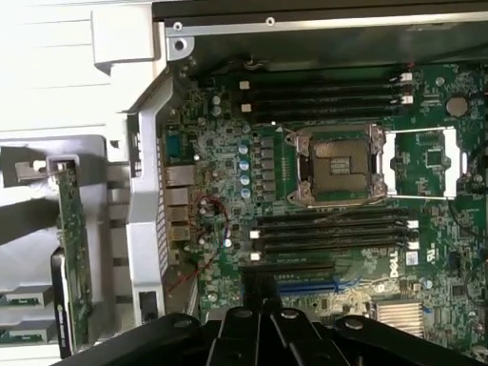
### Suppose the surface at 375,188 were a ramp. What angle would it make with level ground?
Around 13 deg

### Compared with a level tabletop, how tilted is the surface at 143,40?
Around 2 deg

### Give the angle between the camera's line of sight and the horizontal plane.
Around 86 deg

